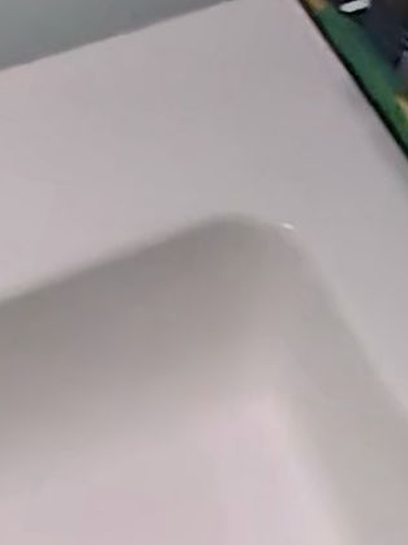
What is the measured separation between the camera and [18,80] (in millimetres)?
570

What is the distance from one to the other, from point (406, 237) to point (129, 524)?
0.212 m

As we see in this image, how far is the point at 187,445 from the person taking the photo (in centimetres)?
55.6

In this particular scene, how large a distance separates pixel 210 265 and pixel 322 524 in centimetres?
14.9

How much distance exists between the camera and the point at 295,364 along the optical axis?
53.4 cm

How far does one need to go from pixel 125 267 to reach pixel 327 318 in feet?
0.356

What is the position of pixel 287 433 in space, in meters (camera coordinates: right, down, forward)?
(0.045, 0.085, 0.544)

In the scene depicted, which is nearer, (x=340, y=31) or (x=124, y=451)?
(x=340, y=31)

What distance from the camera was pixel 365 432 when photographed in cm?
53.1

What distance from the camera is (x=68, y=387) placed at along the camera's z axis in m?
0.554

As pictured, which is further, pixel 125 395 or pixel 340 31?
pixel 125 395

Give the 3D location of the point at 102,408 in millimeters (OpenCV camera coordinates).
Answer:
(-54, 72, 557)

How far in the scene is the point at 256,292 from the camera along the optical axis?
20.68 inches

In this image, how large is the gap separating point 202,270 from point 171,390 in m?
0.070

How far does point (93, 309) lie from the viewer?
54.2 centimetres

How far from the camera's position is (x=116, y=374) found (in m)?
0.553

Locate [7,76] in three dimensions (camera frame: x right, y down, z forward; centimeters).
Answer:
(-11.1, -11.1, 57.0)

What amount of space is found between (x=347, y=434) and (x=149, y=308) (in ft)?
0.404

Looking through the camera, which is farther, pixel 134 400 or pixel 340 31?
pixel 134 400

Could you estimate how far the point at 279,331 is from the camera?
530 millimetres

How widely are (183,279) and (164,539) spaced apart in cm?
14.0
